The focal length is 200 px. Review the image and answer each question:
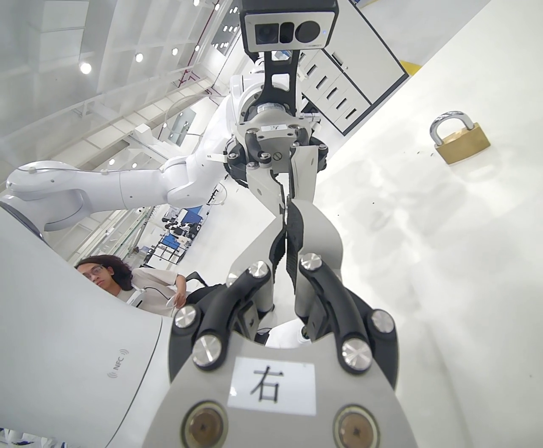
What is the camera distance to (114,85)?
3.73 meters

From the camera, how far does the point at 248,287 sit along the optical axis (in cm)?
8.1

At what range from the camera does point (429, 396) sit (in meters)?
0.14

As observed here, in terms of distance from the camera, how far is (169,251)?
15.619 feet

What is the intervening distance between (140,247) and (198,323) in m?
5.71

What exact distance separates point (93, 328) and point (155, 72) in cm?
584.4

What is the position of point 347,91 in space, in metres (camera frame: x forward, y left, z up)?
(1.932, -0.752, 1.157)

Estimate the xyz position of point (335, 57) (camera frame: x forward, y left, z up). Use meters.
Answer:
(1.759, -0.590, 1.361)

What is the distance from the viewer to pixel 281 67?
0.20 meters

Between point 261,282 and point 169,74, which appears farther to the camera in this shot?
point 169,74

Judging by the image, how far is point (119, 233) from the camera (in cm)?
472.6

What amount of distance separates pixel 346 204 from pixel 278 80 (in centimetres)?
23.8

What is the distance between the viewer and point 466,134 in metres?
0.20

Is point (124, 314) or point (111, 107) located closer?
point (124, 314)

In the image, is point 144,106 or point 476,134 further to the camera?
point 144,106

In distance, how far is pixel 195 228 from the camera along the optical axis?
4.84 metres

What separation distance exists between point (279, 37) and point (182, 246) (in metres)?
5.19

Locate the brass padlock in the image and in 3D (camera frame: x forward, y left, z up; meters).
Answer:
(460,140), at (0.208, -0.208, 0.076)
